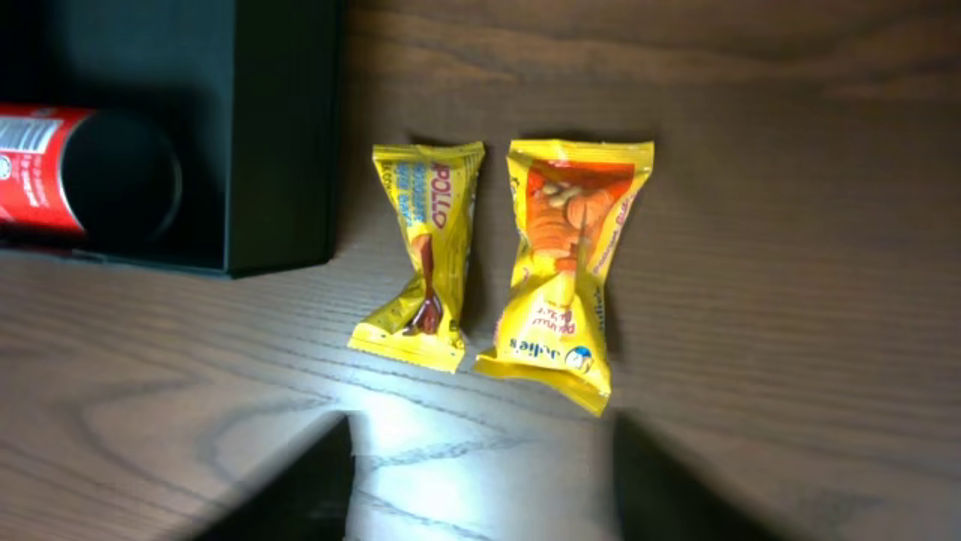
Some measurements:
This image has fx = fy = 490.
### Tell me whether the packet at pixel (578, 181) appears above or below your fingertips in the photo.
above

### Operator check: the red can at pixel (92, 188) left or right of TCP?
left

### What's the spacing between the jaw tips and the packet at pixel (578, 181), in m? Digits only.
0.15

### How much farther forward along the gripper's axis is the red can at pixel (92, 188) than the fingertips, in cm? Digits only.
15

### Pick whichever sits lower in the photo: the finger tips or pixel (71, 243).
the finger tips

